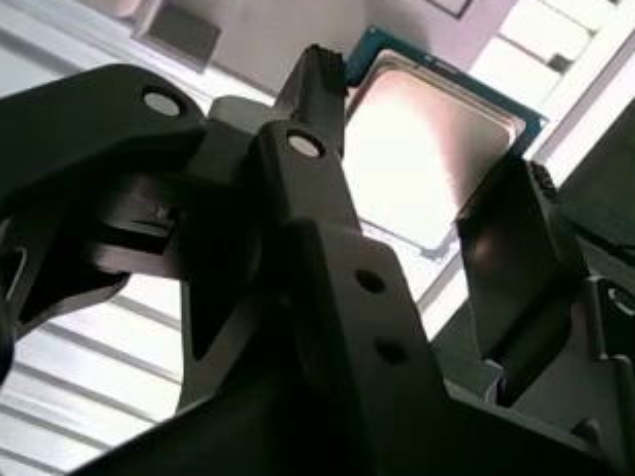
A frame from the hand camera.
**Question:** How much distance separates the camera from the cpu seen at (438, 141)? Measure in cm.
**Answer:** Close to 14.6 cm.

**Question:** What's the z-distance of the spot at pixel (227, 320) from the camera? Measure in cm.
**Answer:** Close to 10.2 cm.

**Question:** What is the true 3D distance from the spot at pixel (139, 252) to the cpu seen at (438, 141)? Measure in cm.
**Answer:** 6.2 cm or so.

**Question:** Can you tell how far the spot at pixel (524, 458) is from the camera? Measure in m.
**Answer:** Maybe 0.084 m.

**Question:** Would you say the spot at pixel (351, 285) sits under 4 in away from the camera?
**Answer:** Yes

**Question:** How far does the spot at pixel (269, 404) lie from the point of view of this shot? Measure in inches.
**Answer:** Depth: 3.1 in.

